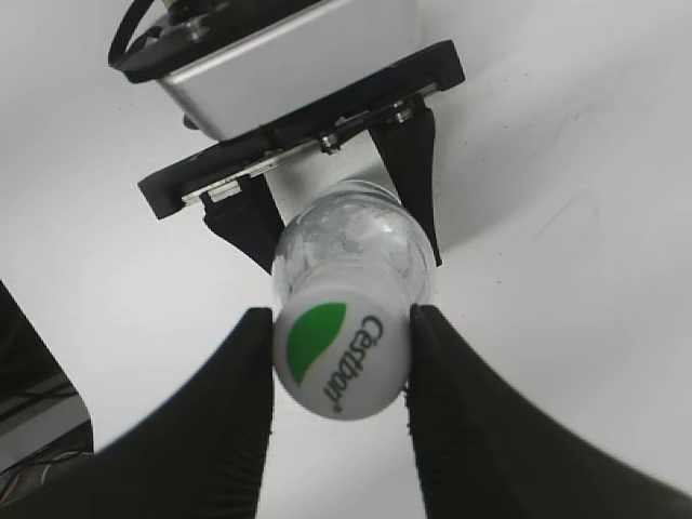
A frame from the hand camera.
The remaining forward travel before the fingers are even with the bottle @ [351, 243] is 3.8 centimetres.
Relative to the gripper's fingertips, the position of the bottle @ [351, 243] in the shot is higher.
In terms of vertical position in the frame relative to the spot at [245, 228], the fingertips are further down.
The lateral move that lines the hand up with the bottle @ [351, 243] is 0.3 centimetres right.
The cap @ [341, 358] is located 1.6 centimetres from the end effector's fingertips.
